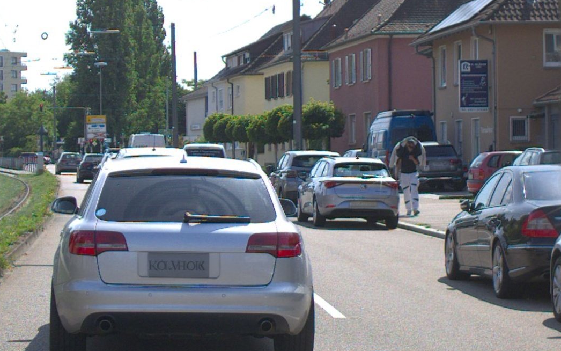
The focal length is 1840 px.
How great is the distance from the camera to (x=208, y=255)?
11774 mm

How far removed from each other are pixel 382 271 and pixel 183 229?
462 inches

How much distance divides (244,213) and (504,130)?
5245cm

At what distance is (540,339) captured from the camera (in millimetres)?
15212

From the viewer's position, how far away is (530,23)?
6219 centimetres

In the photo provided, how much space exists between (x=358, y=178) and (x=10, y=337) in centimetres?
2317

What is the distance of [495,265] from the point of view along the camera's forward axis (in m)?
20.9

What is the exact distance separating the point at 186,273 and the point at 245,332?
1.79 ft

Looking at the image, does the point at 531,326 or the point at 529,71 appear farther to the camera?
the point at 529,71

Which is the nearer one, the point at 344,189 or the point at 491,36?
the point at 344,189

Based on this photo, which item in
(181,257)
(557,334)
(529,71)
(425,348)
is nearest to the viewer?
(181,257)

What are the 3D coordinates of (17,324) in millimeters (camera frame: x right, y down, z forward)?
(-2229, 1264, 15544)

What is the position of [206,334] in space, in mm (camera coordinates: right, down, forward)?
(-468, 1003, 11662)

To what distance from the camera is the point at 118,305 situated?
11.7 meters

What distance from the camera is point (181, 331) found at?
1167 cm

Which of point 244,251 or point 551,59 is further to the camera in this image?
point 551,59

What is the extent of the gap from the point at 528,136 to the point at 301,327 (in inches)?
2013

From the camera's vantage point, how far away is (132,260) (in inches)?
462

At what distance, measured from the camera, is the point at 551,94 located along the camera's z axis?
204 feet

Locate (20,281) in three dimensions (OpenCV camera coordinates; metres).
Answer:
(-2.90, 1.18, 20.38)

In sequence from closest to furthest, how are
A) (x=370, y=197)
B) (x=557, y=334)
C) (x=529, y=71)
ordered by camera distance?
(x=557, y=334) < (x=370, y=197) < (x=529, y=71)

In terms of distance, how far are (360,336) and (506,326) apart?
1.70 metres

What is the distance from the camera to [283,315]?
462 inches
